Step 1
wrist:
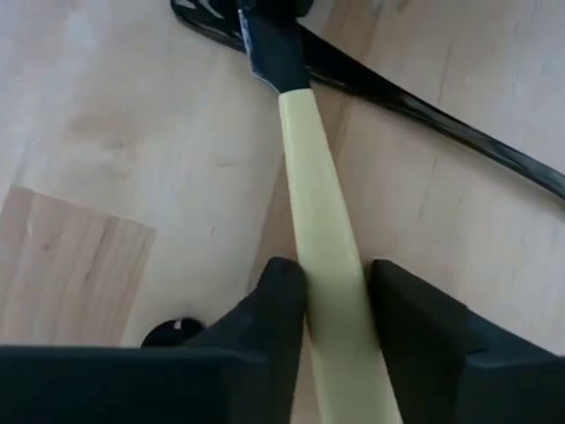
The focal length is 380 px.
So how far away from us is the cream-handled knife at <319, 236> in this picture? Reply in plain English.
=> That's 3.5 inches.
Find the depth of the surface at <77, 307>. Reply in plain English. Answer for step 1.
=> 3.9 inches from the camera.
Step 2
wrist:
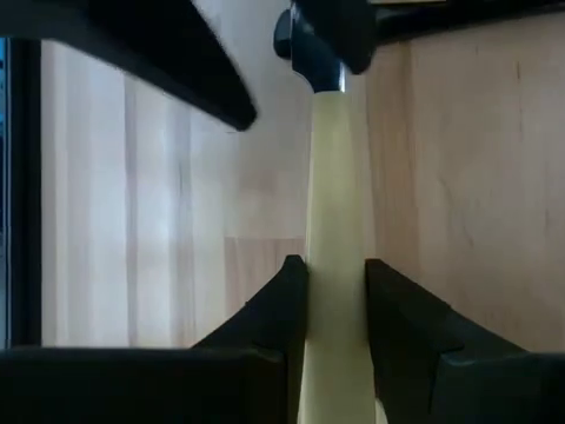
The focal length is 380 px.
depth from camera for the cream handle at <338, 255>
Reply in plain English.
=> Its depth is about 4.0 inches.
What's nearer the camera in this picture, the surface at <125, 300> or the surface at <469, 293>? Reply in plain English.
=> That would be the surface at <469, 293>.
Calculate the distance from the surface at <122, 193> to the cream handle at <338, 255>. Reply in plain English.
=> I get 6.8 inches.
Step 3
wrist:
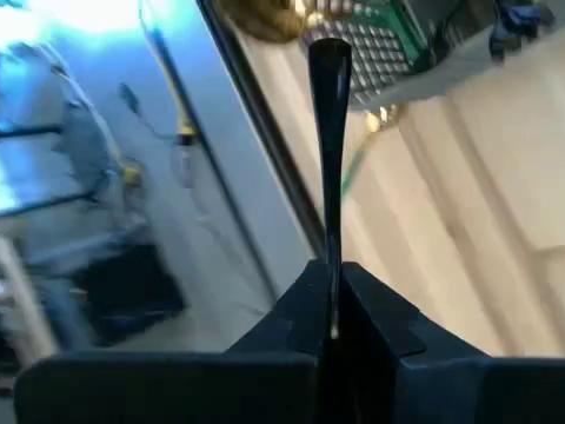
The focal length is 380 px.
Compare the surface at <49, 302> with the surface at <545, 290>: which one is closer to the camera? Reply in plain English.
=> The surface at <545, 290>, I think.
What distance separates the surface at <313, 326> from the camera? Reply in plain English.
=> Somewhere near 2.6 inches.
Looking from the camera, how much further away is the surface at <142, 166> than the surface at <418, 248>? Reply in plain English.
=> I'd say 75.6 inches.
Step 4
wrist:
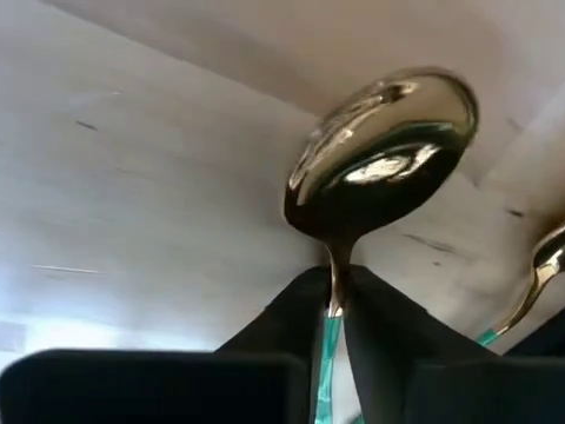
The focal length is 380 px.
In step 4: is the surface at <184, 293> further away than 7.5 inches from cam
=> no
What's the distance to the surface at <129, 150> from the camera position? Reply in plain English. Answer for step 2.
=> The surface at <129, 150> sits about 8.9 inches away.
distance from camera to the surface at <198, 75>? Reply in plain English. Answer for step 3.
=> About 67.6 inches from the camera.
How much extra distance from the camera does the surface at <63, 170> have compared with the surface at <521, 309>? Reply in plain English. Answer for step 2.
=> Estimated 7.7 inches.
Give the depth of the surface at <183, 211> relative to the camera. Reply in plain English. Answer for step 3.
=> 83.3 inches or so.
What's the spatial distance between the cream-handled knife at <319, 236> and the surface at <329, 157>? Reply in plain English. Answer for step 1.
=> Looks like 0.8 inches.
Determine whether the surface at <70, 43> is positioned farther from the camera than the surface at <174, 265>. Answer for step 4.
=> no
